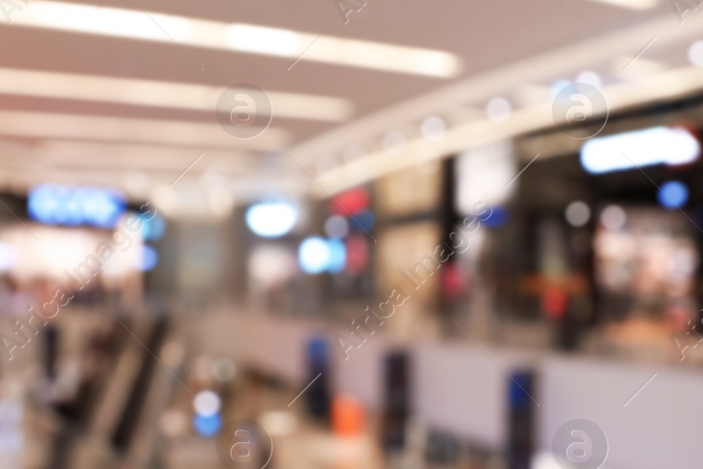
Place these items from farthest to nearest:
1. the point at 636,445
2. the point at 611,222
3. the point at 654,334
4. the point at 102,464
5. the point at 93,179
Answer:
the point at 93,179
the point at 611,222
the point at 654,334
the point at 636,445
the point at 102,464

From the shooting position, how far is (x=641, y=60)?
9.70 m

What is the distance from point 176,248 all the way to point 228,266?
7.98 feet

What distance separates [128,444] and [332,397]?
3723mm

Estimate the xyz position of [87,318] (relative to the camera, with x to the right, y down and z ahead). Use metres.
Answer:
(-5.79, 1.89, 17.61)

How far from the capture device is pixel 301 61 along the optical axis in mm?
9958

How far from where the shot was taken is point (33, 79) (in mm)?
11418

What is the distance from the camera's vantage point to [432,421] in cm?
1087

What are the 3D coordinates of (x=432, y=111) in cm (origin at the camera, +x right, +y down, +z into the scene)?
(135, -200, 1274)

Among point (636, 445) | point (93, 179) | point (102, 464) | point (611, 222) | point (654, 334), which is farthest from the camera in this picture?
point (93, 179)

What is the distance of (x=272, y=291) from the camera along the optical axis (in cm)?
1770

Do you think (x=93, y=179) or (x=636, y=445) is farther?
(x=93, y=179)

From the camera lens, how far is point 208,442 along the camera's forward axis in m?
15.2

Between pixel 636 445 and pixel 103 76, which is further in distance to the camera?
pixel 103 76

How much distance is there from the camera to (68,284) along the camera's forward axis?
68.1 ft

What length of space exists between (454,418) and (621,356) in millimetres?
2751

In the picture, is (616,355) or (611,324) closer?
(616,355)

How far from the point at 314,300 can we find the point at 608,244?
610 centimetres

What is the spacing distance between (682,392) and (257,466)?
31.2ft

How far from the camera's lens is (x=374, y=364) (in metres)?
12.2

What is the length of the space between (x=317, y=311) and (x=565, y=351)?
7.28m

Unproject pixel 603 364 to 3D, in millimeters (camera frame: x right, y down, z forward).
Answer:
(2788, 1434, 8313)

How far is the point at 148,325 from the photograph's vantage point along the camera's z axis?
16093 millimetres
